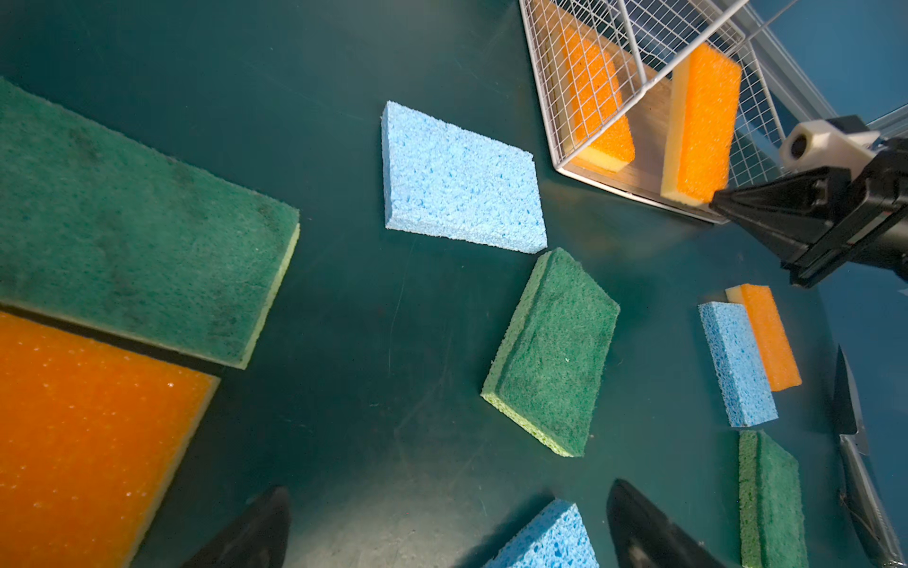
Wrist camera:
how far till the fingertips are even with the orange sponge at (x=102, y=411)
15 millimeters
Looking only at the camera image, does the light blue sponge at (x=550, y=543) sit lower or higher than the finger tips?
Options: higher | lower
lower
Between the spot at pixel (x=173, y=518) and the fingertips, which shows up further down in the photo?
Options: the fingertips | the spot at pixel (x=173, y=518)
the spot at pixel (x=173, y=518)
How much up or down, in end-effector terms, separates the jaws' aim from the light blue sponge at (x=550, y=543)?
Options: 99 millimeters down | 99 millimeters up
99 millimeters down
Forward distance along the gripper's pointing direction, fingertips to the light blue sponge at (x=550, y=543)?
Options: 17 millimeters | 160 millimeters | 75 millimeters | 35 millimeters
35 millimeters
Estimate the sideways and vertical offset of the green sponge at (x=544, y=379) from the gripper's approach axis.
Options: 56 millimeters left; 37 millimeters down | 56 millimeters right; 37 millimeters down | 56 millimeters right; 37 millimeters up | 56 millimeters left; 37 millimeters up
56 millimeters right; 37 millimeters down
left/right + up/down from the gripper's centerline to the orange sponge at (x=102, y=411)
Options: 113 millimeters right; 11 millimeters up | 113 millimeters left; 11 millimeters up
113 millimeters left; 11 millimeters up
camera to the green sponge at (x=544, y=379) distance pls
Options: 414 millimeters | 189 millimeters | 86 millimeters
189 millimeters
